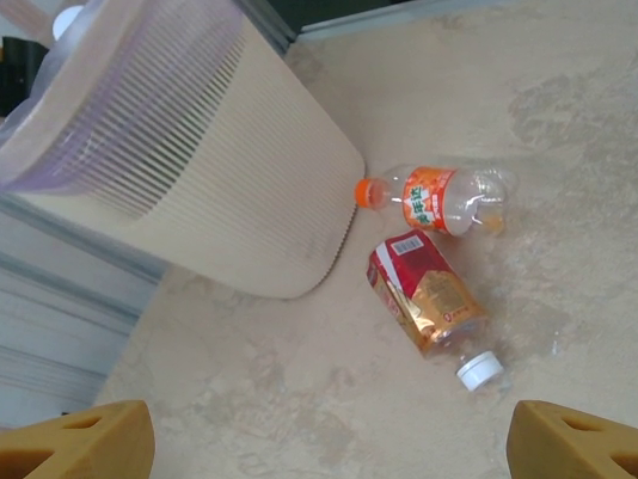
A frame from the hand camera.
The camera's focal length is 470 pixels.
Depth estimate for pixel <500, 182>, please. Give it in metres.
Depth: 0.394 m.

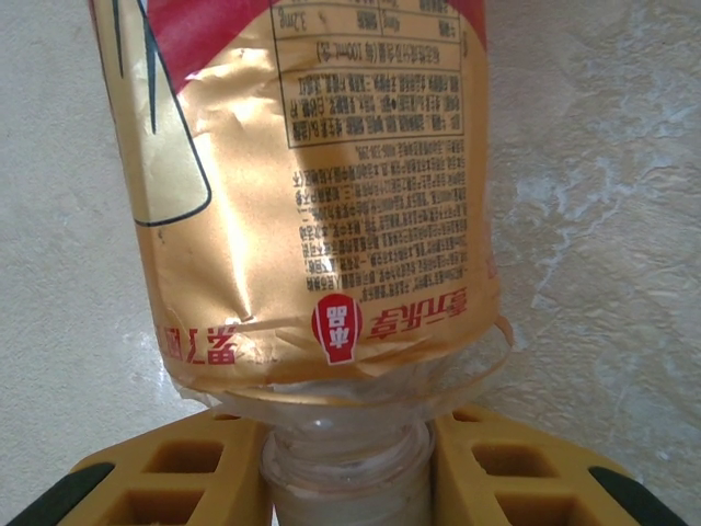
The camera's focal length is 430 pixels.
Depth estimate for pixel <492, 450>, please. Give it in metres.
Depth: 0.071 m.

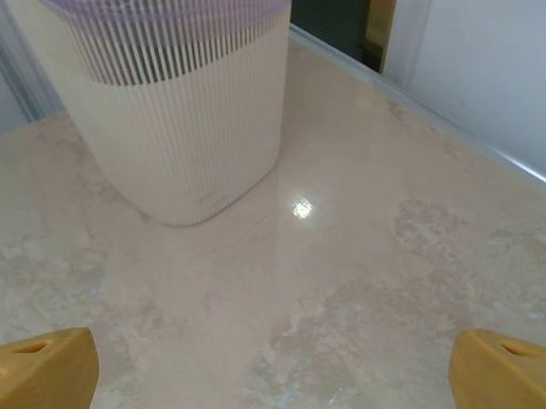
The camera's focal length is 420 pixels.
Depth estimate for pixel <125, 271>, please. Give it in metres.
Depth: 0.446 m.

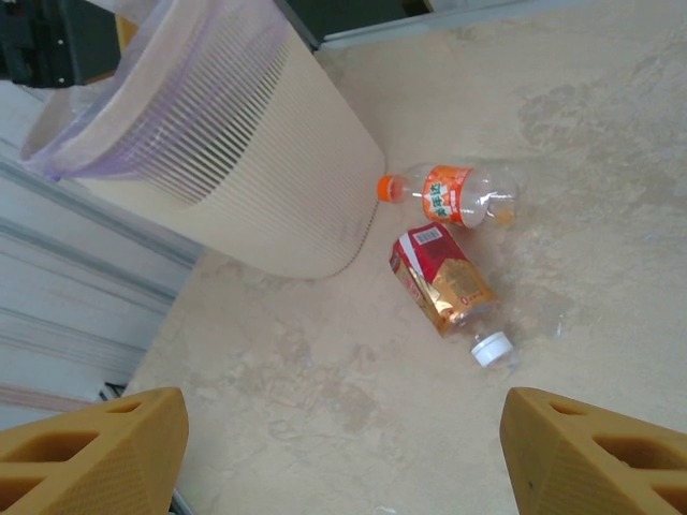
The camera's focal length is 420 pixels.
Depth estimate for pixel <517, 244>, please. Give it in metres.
Depth: 0.392 m.

